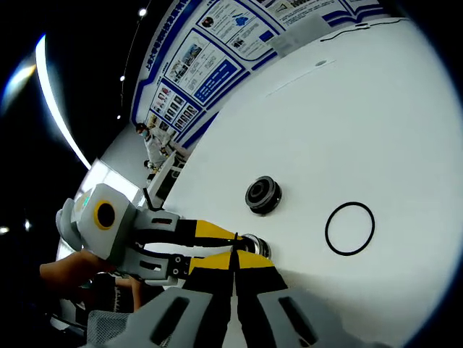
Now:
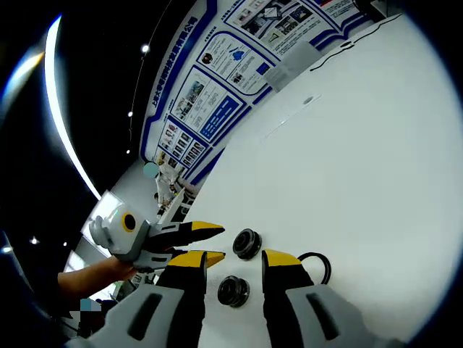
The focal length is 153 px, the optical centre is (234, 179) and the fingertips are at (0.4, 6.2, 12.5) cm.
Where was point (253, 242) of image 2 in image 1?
[273, 193]
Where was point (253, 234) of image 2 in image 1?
[273, 183]
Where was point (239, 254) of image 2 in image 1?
[255, 206]
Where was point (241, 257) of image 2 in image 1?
[257, 211]
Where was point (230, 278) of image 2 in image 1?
[246, 236]
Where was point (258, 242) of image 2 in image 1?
[278, 194]
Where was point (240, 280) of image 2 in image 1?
[260, 240]
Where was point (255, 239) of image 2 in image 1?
[276, 190]
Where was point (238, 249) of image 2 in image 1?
[253, 201]
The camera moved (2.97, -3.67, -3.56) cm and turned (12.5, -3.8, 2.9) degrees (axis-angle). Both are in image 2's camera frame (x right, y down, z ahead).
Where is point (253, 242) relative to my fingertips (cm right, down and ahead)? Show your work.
Match in image 1: (273, 193)
Lens distortion: small
Without the rotation = (273, 193) rotated by (-12.5, 3.8, -2.9) degrees = (288, 226)
Shift in x = 288 − 253 = 35 px
Pixels from centre = 288 − 234 = 54 px
Depth = (focal length × move right − pixels from centre × move ahead) / shift = (153 × 2.97 − 54 × (-3.56)) / 35 = (454.41 − (-192.24)) / 35 = 646.65 / 35 = 18.5 cm
Right of the camera ≈ 2.4 cm
Down from the camera ≈ 8.1 cm
From the fingertips = (right, down, depth) − fingertips = (2.4, 8.1, 18.5) − (0.4, 6.2, 12.5) = (2.0, 1.9, 6.0) cm
Is that point where the fingertips would close? no
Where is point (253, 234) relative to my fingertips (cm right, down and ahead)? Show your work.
Match in image 1: (273, 183)
Lens distortion: small
Without the rotation = (273, 183) rotated by (-12.5, 3.8, -2.9) degrees = (286, 215)
Shift in x = 286 − 253 = 33 px
Pixels from centre = 286 − 234 = 52 px
Depth = (focal length × move right − pixels from centre × move ahead) / shift = (153 × 2.97 − 52 × (-3.56)) / 33 = (454.41 − (-185.12)) / 33 = 639.53 / 33 = 19.4 cm
Right of the camera ≈ 2.5 cm
Down from the camera ≈ 7.3 cm
From the fingertips = (right, down, depth) − fingertips = (2.5, 7.3, 19.4) − (0.4, 6.2, 12.5) = (2.1, 1.1, 6.9) cm
Is that point where the fingertips would close? no
